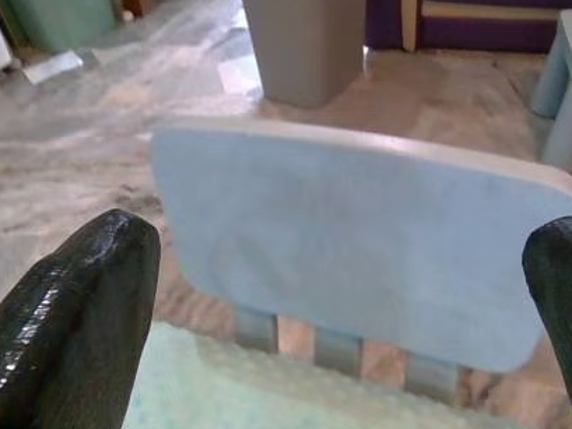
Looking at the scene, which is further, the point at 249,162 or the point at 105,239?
the point at 249,162

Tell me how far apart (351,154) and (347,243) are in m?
0.079

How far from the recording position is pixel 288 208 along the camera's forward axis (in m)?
0.466

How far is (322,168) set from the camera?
0.434 metres

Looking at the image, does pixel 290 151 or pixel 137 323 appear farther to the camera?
pixel 290 151

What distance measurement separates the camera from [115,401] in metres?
0.083

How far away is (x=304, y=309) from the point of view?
52.0 centimetres

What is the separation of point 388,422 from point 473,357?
0.089 m

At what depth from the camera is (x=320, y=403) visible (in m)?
0.462

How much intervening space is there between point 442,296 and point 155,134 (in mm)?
278

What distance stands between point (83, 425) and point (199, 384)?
0.442 meters

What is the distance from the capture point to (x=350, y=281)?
1.568 ft

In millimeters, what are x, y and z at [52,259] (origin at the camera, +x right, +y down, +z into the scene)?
(-33, 6, 82)

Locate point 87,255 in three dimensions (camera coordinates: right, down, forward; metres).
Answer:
(-0.028, 0.006, 0.082)

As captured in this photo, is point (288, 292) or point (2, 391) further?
point (288, 292)

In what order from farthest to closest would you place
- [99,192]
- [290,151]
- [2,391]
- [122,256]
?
1. [99,192]
2. [290,151]
3. [122,256]
4. [2,391]

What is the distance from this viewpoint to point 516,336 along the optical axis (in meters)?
0.434

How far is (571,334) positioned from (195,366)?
456mm

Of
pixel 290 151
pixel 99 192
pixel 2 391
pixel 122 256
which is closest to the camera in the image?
pixel 2 391

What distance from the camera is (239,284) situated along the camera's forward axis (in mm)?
539

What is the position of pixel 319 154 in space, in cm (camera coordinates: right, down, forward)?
(2.5, -4.5, 43.0)

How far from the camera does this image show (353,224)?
1.467 ft

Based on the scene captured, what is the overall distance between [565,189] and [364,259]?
6.30 inches
